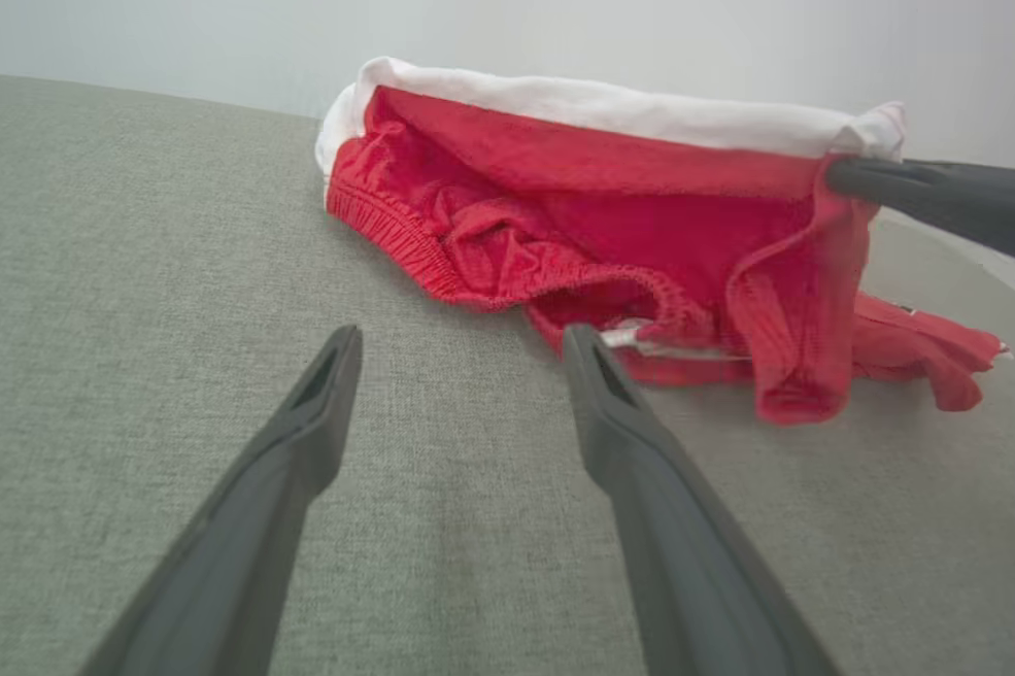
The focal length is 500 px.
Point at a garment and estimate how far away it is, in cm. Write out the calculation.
Position in the image: (617, 208)
Opposite edges: (646, 380), (672, 96)
Size in pixels = √((672 - 646)² + (380 - 96)²) = 285 px
True size ≈ 11.8 cm
Distance = focal length · true size / size in pixels = 500 · 11.8 / 285 = 20.7 cm
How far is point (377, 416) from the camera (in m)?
0.176
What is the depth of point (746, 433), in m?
0.211
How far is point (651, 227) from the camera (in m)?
0.212
